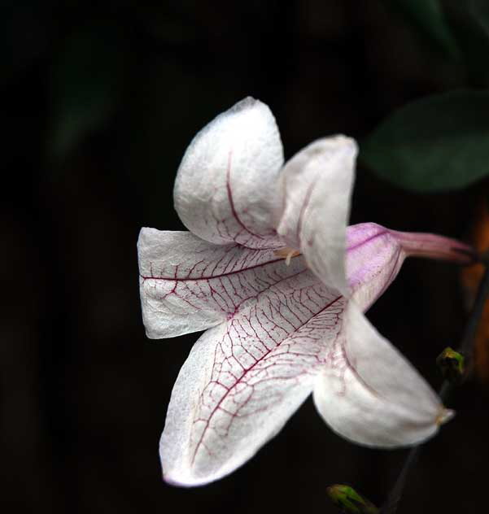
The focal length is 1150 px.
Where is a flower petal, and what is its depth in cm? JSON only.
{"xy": [246, 380], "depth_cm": 13.8}
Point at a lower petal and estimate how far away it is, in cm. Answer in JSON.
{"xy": [374, 389], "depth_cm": 12.1}
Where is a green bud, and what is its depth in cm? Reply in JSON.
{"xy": [350, 500], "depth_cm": 13.7}
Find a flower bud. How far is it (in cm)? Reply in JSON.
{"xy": [451, 365], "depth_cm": 13.7}
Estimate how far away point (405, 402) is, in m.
0.117
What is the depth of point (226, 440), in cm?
13.3
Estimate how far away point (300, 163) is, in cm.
12.6
